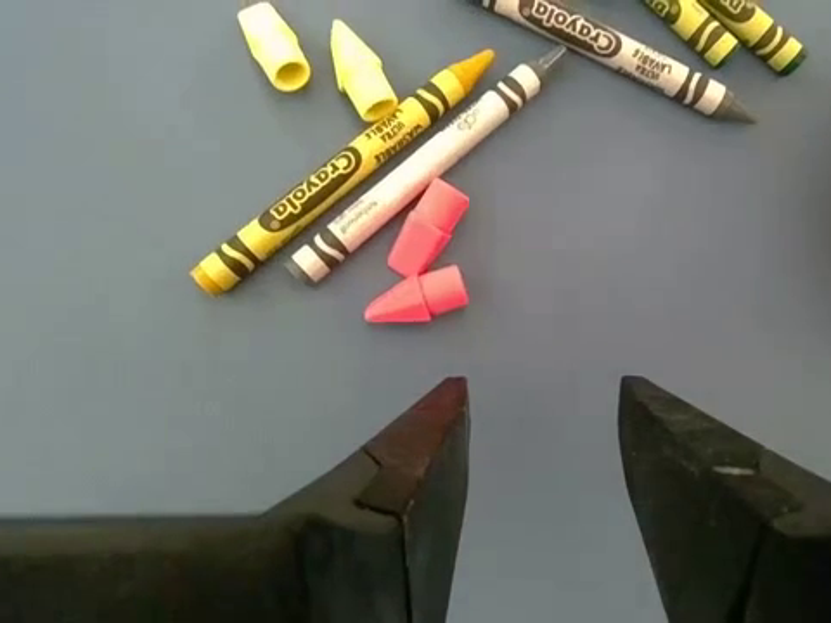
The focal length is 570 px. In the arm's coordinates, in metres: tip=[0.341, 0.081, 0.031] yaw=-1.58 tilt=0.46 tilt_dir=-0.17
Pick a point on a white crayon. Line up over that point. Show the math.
White crayon: pixel (341, 236)
Where the gripper would land: (528, 398)
Error right in the picture ≈ -0.046 m
Error up in the picture ≈ 0.039 m
Picture right, in the arm's axes = (cos(yaw), sin(yaw)) = (cos(-1.58), sin(-1.58)) = (-0.009, -1.000)
Picture up, in the arm's axes = (-sin(yaw), cos(yaw)) = (1.000, -0.009)
Move = error right · picture right + error up · picture up = -0.046 · (-0.009, -1.000) + 0.039 · (1.000, -0.009) = (0.039, 0.046) m
Target = tip + move = (0.341, 0.081) + (0.039, 0.046) = (0.380, 0.127) m
Distance to move = √(0.039² + 0.046²) = 0.060 m
Lined up to begin with (within 0.02 m)? 0.060 ≥ 0.02, so no
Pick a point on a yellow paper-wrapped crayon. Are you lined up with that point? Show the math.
Yellow paper-wrapped crayon: pixel (710, 37)
Where the gripper would land: (528, 398)
Error right in the picture ≈ 0.049 m
Error up in the picture ≈ 0.097 m
Picture right, in the arm's axes = (cos(yaw), sin(yaw)) = (cos(-1.58), sin(-1.58)) = (-0.009, -1.000)
Picture up, in the arm's axes = (-sin(yaw), cos(yaw)) = (1.000, -0.009)
Move = error right · picture right + error up · picture up = 0.049 · (-0.009, -1.000) + 0.097 · (1.000, -0.009) = (0.097, -0.050) m
Target = tip + move = (0.341, 0.081) + (0.097, -0.050) = (0.438, 0.031) m
Distance to move = √(0.097² + (-0.050)²) = 0.109 m
Lined up (within 0.02 m)? 0.109 ≥ 0.02, so no
